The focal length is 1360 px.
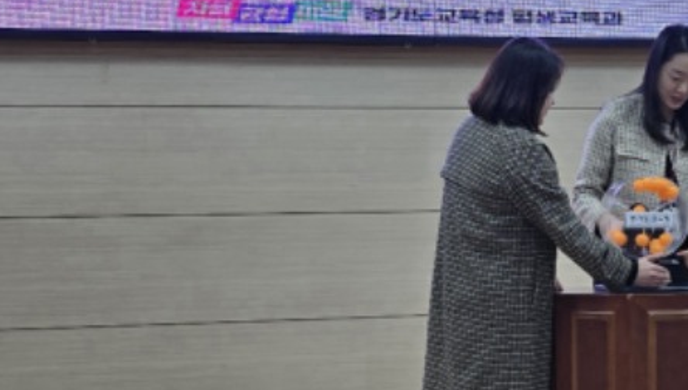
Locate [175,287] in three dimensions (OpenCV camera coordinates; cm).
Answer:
(-73, 40, 608)

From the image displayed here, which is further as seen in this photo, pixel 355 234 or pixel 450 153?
pixel 355 234

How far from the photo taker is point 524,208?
11.2ft

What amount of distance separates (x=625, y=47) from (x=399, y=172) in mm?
1183

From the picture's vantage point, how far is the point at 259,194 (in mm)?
6128

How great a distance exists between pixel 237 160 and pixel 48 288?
3.18 feet

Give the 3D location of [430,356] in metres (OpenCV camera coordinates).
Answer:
(0.23, 0.43, 3.60)

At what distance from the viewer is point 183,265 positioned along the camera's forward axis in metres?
6.09

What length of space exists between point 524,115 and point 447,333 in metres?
0.60

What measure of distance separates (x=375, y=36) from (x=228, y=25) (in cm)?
64

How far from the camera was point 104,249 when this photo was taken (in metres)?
6.07

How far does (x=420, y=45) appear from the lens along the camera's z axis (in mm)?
6110

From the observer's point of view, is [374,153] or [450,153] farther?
[374,153]

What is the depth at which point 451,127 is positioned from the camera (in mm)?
6211

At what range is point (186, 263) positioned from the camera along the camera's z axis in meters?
6.09

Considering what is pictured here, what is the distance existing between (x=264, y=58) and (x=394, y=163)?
74 cm

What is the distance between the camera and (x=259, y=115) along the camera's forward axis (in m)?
6.13

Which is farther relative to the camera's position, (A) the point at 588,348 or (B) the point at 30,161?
(B) the point at 30,161

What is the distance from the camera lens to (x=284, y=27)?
6.06 meters

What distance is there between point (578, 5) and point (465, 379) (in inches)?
121

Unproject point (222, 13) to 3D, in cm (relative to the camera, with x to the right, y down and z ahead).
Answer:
(-52, -79, 604)
